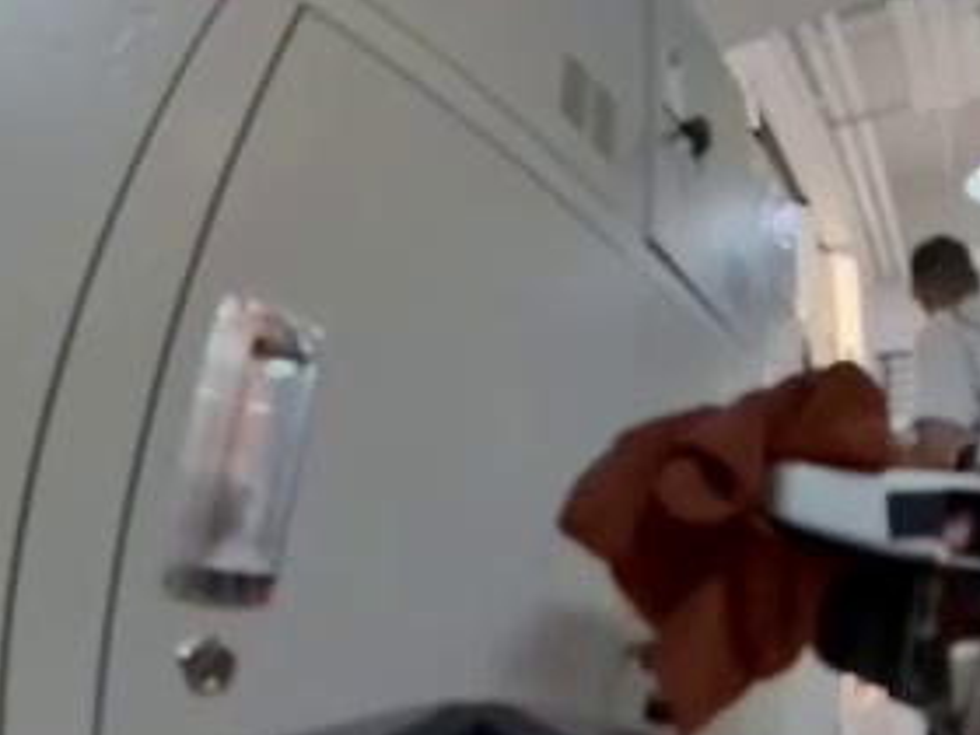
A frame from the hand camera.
1. I'm about to grab the handle @ x=246, y=449. How wide is it?
It's about 4.5 cm across.
2. What's the z-distance of the handle @ x=246, y=449 from the camera?
The camera is 18.4 cm from the handle @ x=246, y=449.
